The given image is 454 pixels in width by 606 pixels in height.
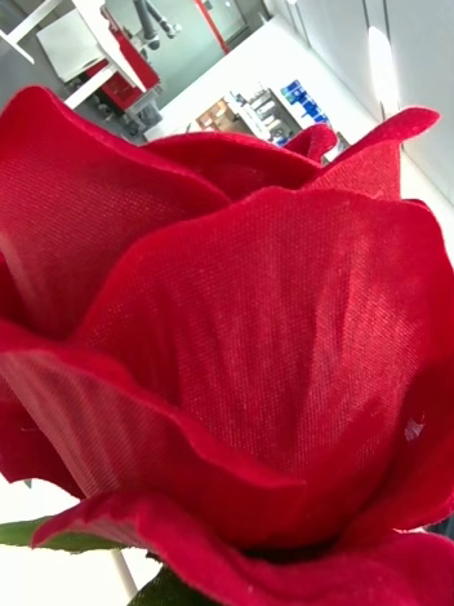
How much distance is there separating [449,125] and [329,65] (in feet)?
7.103

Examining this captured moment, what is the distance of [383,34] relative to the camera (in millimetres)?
4439

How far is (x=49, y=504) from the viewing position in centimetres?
55.5

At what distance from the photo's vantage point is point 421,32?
3910 mm

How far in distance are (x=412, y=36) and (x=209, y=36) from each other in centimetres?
291.3

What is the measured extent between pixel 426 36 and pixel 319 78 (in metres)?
2.193

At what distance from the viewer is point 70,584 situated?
51.2 cm

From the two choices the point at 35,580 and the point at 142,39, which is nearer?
the point at 35,580

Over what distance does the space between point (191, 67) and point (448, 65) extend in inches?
133.45

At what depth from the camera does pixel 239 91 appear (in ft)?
20.249

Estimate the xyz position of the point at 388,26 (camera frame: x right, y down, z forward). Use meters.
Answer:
(1.394, -2.382, 4.272)

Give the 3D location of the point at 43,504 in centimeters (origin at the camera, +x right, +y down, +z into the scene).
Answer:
(-19.7, 21.7, 54.8)

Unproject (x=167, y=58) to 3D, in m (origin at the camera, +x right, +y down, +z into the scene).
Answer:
(-0.713, -2.917, 6.052)

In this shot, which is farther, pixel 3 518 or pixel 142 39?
pixel 142 39

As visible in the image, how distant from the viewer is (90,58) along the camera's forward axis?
5029 mm

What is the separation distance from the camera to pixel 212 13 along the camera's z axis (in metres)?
6.107

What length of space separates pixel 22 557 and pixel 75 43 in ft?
18.013

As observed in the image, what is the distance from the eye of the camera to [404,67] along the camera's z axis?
4.483 m

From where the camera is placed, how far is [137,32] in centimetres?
563.1

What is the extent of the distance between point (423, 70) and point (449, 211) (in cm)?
171.2
